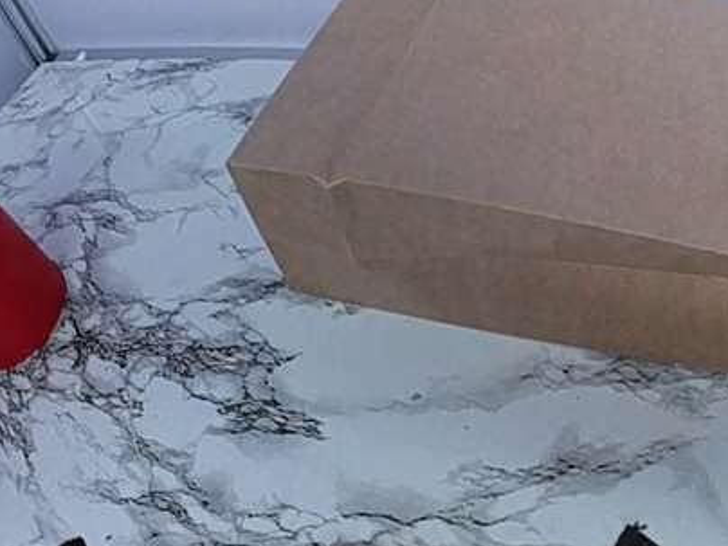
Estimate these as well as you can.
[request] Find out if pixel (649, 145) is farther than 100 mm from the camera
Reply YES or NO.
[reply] YES
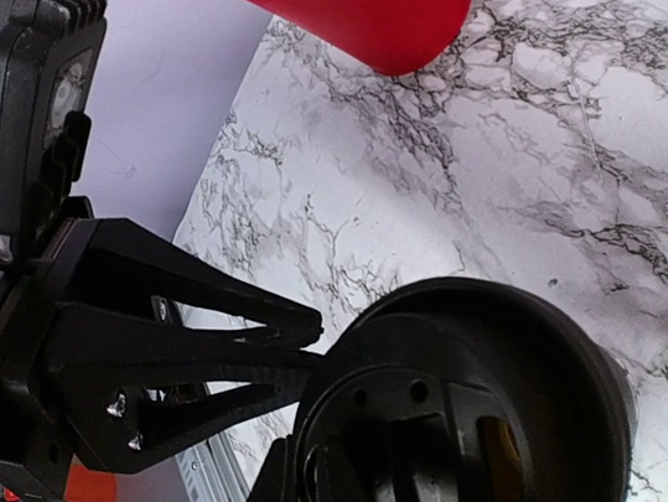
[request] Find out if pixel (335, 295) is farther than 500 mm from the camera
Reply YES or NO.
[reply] NO
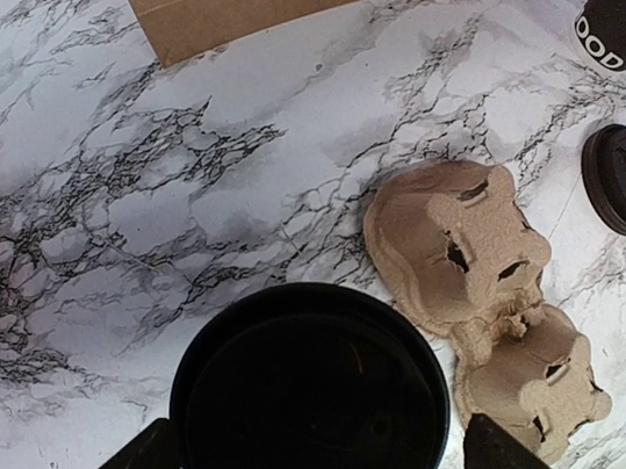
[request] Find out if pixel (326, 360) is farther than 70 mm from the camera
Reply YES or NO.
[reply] YES
